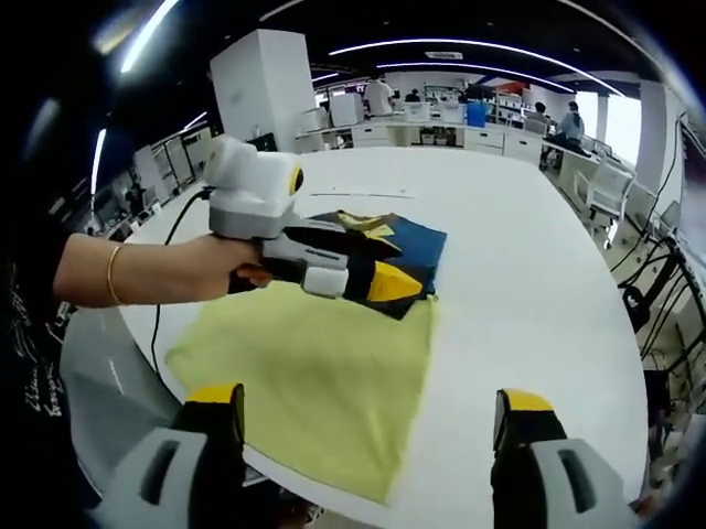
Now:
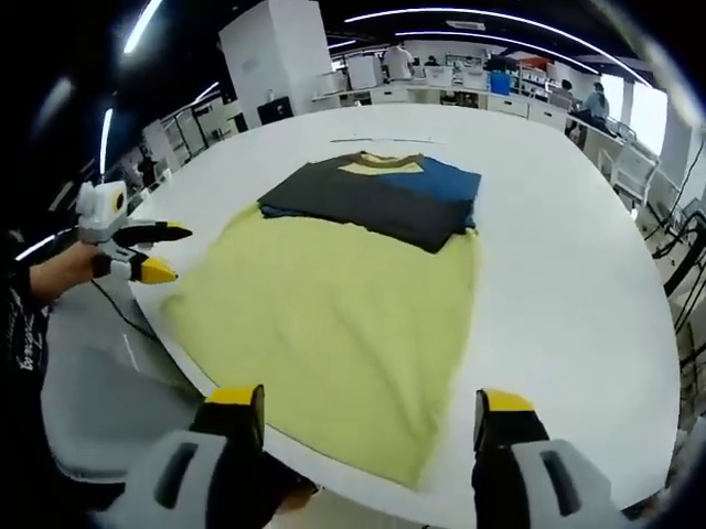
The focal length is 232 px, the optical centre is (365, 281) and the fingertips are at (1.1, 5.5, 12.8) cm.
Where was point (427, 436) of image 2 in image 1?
[391, 463]
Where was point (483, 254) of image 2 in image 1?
[442, 316]
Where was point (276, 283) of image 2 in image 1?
[265, 344]
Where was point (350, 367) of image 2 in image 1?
[327, 410]
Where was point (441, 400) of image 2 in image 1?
[403, 435]
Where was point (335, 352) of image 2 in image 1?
[314, 398]
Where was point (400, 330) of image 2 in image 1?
[368, 383]
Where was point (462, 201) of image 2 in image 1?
[426, 267]
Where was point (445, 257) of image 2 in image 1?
[407, 322]
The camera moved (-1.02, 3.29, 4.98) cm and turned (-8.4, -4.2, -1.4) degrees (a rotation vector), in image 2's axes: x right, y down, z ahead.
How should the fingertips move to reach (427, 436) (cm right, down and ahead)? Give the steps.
Same point in image 1: (391, 463)
Lens distortion: too large to triangulate
Estimated depth ≈ 12.3 cm
Right of the camera ≈ 4.1 cm
Down from the camera ≈ 10.1 cm
From the fingertips = (right, down, depth) - fingertips = (4.1, 10.1, 12.3) - (1.1, 5.5, 12.8) = (3.0, 4.6, -0.5) cm
Between the fingers? no
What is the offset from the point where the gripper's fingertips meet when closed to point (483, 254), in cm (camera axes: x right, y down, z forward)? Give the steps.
Same point in image 1: (442, 316)
Lens distortion: too large to triangulate
Estimated depth ≈ 21.2 cm
Right of the camera ≈ 12.0 cm
Down from the camera ≈ -2.8 cm
From the fingertips = (right, down, depth) - fingertips = (12.0, -2.8, 21.2) - (1.1, 5.5, 12.8) = (10.9, -8.3, 8.4) cm
Between the fingers? no
